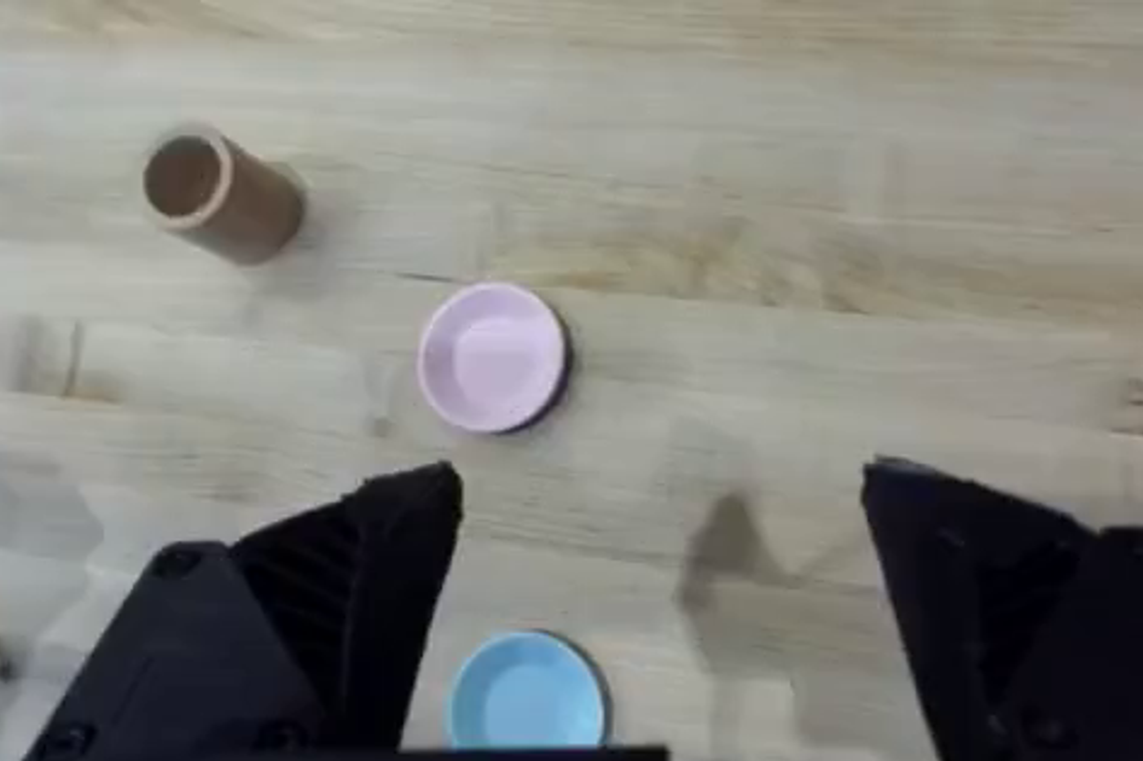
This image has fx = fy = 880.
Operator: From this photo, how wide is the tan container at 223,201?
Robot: 5.4 centimeters
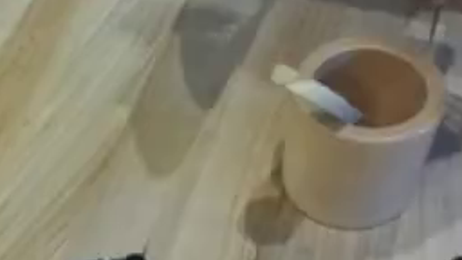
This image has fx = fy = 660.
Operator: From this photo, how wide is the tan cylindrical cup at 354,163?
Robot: 5.4 centimeters
